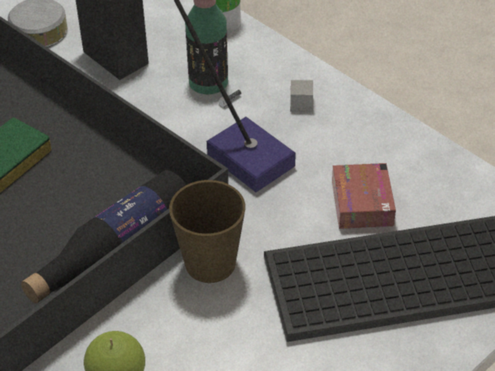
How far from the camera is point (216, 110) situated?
4.996ft

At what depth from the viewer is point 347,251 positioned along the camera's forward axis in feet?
4.325

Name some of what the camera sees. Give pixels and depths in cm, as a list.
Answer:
- cube [302,96]: 149.8 cm
- box [363,195]: 136.4 cm

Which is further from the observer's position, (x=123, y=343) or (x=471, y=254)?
(x=471, y=254)

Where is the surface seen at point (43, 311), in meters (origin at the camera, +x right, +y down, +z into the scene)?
(-0.222, 0.137, 1.197)

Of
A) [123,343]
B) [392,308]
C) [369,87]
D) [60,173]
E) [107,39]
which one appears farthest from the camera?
[369,87]

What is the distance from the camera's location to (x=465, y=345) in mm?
1241

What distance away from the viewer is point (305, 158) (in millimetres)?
1455

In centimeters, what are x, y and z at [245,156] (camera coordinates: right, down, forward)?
(-0.2, -3.7, 141.7)

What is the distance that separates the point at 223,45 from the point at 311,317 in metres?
0.436

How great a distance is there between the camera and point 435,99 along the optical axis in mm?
2455

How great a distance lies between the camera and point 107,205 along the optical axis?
1.395m

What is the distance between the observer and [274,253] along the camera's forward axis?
4.321 feet

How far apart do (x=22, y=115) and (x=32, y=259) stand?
264 millimetres

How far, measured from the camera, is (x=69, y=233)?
1363 mm

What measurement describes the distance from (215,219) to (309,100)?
0.271m

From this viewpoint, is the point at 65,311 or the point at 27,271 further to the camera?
the point at 27,271

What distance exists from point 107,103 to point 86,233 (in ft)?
0.816
